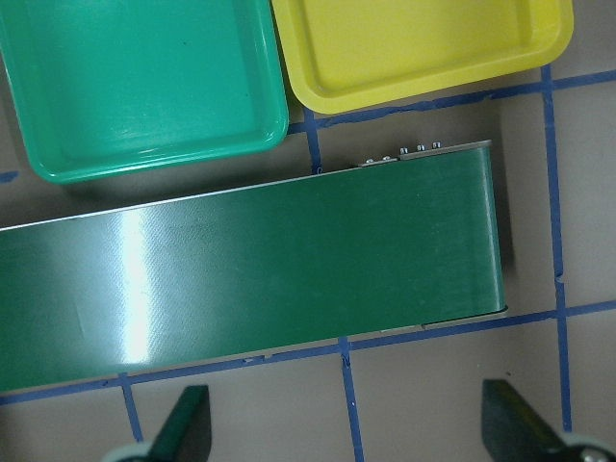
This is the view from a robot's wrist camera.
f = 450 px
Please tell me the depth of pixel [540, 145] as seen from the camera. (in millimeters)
450 mm
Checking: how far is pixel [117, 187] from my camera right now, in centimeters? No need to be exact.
45 cm
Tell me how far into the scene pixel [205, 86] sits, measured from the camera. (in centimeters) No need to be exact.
44 cm
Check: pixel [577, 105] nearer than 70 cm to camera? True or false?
true
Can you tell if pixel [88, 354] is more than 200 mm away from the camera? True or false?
true
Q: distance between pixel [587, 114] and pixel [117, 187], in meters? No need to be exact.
0.48 m
